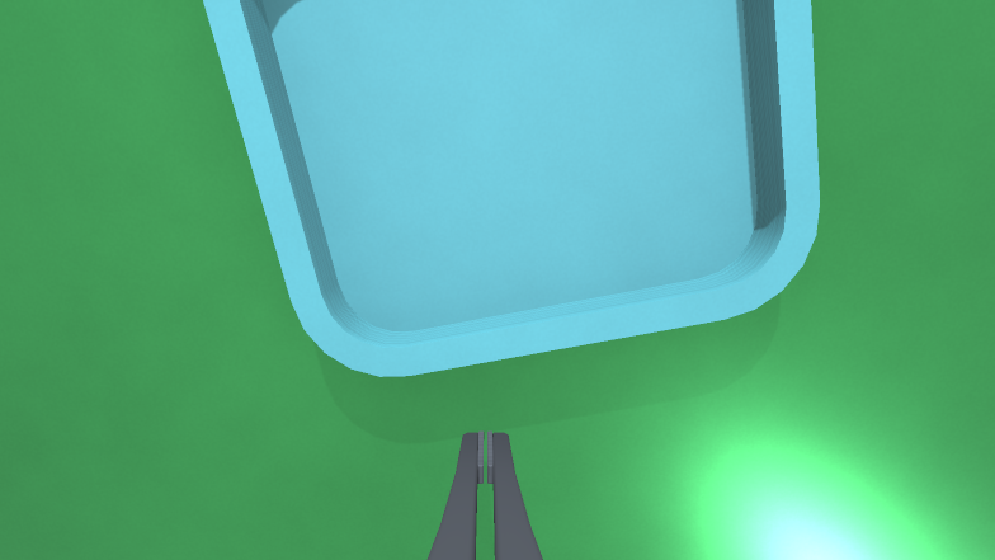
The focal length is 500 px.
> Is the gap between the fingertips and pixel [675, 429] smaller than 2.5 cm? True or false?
false
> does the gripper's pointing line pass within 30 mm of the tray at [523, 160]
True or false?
false
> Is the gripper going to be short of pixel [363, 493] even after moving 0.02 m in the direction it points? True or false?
false
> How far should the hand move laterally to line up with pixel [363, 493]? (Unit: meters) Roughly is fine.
0.03 m to the left
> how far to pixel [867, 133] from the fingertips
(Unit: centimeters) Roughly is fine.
12 cm
